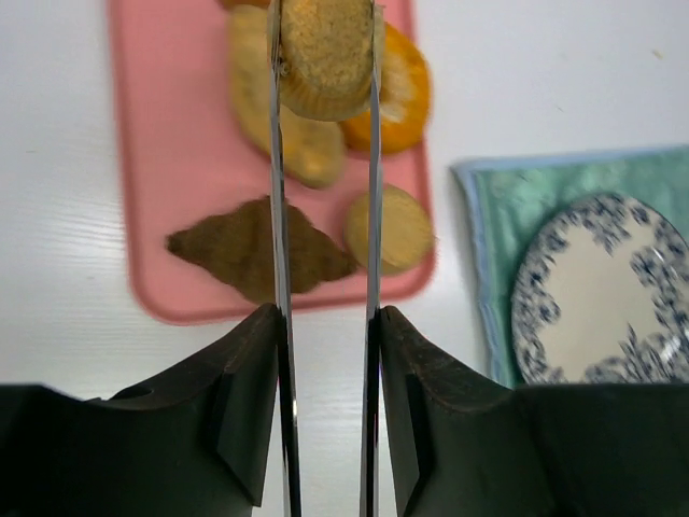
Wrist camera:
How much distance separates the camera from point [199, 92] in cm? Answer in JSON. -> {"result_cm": 29.1}
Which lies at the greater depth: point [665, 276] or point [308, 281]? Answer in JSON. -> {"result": "point [665, 276]"}
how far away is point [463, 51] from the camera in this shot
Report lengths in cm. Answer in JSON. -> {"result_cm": 35.5}
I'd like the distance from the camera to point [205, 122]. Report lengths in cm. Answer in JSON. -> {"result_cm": 29.1}
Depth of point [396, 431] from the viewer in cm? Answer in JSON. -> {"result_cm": 9.0}
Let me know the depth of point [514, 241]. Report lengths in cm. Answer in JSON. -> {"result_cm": 34.6}
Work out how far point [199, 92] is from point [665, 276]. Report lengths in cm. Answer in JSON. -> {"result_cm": 43.6}
